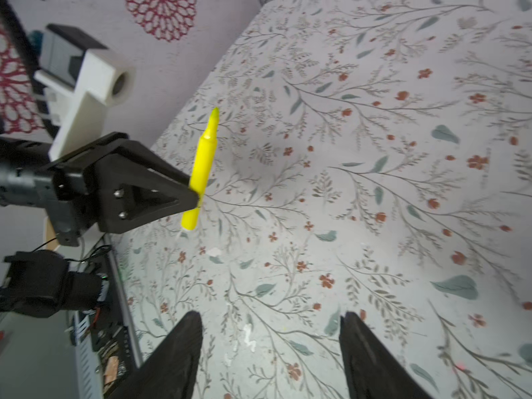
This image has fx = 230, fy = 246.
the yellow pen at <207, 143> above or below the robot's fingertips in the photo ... above
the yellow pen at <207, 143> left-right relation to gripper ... left
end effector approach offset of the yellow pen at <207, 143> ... 5 inches
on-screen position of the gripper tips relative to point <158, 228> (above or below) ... below
